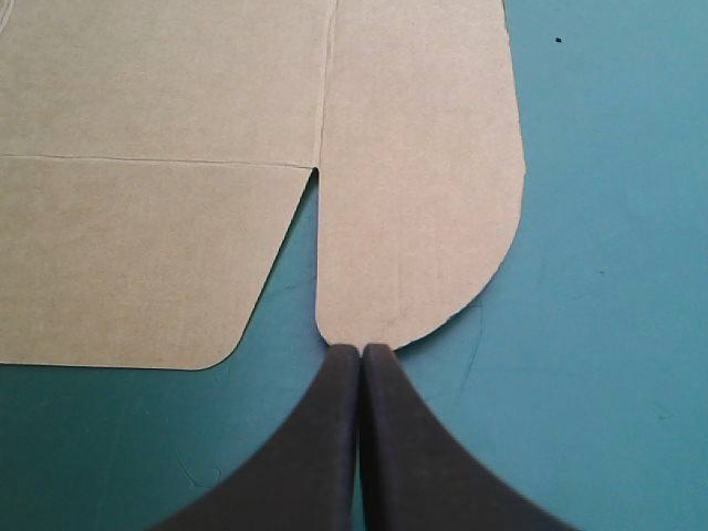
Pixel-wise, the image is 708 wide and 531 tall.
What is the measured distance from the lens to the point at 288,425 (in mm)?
85

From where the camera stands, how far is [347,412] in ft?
0.29

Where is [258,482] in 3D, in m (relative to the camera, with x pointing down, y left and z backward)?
(0.030, 0.012, -0.069)

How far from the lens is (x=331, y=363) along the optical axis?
0.11 meters

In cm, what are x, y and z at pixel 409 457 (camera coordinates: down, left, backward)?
(3.0, -0.8, -7.6)

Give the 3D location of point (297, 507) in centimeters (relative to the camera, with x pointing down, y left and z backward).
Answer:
(3.1, 0.6, -6.3)

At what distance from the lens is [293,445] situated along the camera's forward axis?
0.08m

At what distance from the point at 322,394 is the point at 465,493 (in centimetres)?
3.3

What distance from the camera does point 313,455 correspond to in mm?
76

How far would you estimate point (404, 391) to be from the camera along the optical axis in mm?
96

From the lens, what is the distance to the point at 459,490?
0.07 metres

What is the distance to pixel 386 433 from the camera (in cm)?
8.3

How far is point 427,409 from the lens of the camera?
0.09m
